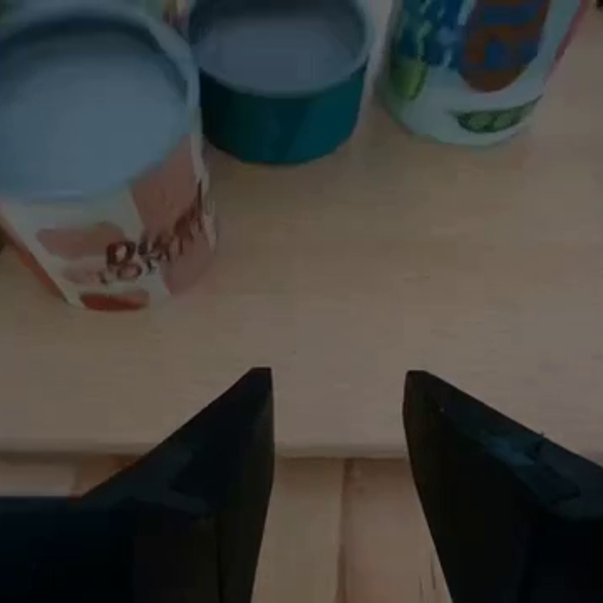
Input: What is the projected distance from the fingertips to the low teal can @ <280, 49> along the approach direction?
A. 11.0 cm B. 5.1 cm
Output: A
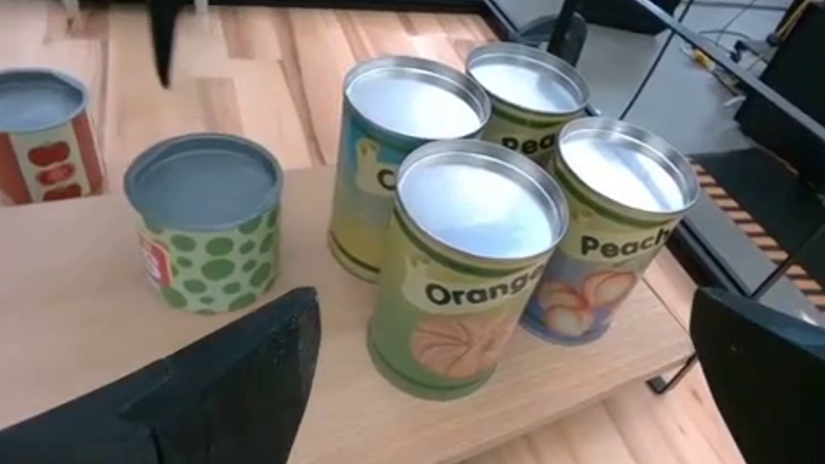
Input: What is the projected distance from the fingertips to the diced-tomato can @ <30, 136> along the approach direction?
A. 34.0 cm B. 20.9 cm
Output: B
